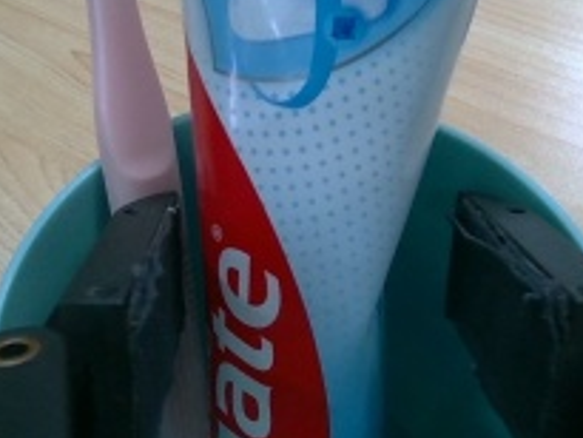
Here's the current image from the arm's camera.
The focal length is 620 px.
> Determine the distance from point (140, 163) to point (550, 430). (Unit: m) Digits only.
0.059
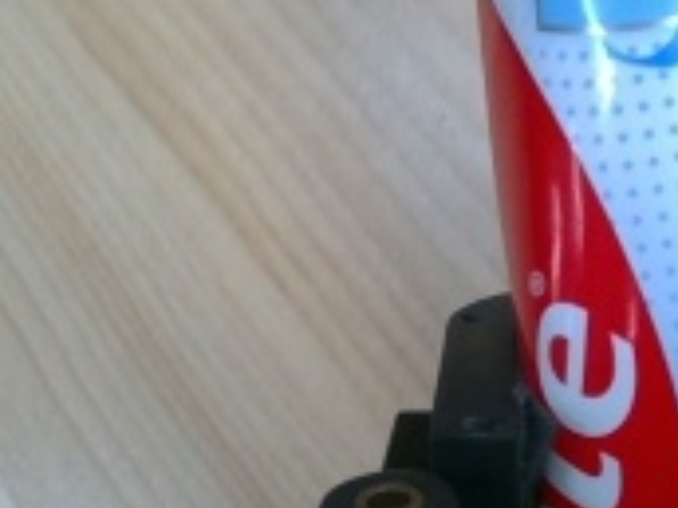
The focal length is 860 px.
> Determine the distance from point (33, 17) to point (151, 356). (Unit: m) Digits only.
0.090
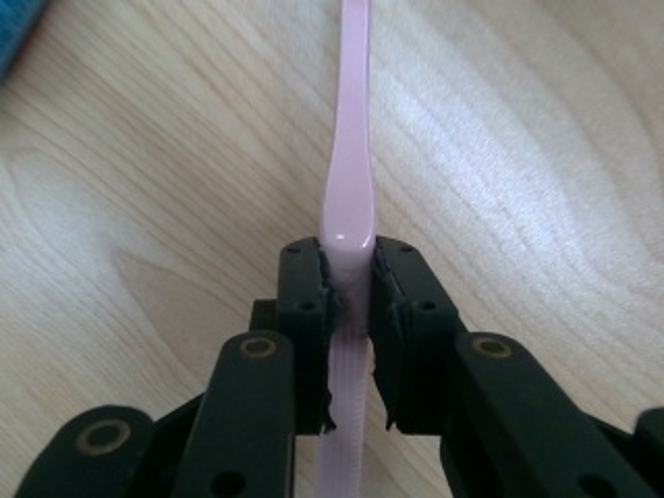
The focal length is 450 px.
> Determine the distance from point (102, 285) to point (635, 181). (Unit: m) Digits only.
0.156
